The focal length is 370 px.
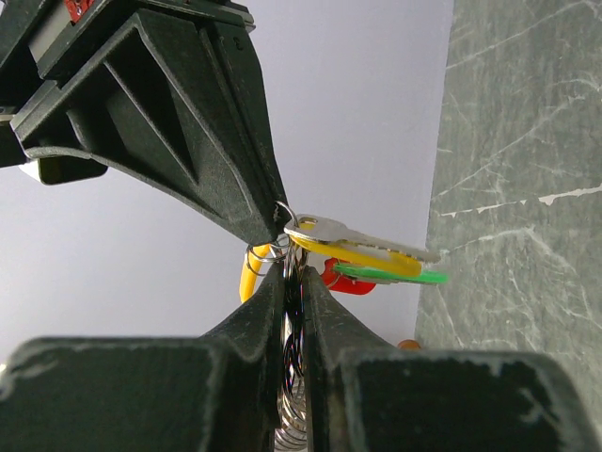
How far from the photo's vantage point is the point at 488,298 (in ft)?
1.457

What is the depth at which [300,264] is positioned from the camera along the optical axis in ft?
0.441

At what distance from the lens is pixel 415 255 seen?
0.139 meters

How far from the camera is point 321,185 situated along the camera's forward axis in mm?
659

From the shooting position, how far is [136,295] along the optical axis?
62.1cm

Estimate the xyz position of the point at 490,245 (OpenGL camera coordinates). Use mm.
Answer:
(237, -21, -456)

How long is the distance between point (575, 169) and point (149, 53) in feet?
1.230

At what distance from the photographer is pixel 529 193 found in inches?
15.68

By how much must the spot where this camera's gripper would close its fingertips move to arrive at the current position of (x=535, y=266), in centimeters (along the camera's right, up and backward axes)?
(23.9, -2.1, -22.4)

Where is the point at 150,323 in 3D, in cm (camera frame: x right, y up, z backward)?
(-25.4, -16.1, -62.4)

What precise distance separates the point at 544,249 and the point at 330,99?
1.428 ft

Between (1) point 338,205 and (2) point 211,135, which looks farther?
(1) point 338,205

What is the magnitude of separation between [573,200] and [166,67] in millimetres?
370

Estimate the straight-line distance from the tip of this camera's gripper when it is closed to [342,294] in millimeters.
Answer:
522

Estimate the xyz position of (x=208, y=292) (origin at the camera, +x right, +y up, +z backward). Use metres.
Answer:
(-0.158, -0.110, -0.633)

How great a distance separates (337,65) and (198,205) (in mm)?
613

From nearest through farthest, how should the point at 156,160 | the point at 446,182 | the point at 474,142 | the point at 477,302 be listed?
the point at 156,160 → the point at 477,302 → the point at 474,142 → the point at 446,182

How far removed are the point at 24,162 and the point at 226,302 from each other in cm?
47.1

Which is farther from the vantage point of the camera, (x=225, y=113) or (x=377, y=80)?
(x=377, y=80)

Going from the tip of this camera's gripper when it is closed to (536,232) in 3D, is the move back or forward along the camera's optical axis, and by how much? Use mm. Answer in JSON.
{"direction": "forward", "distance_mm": 229}

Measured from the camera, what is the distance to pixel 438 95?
681 mm

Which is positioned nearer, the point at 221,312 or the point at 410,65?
the point at 221,312

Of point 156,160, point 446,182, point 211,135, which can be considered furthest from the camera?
point 446,182

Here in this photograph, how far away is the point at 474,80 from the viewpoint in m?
0.553

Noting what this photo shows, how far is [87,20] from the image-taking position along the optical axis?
106 millimetres

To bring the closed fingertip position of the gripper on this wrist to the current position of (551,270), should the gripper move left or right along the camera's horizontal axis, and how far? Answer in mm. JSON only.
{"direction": "right", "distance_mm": 241}

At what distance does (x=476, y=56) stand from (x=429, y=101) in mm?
129
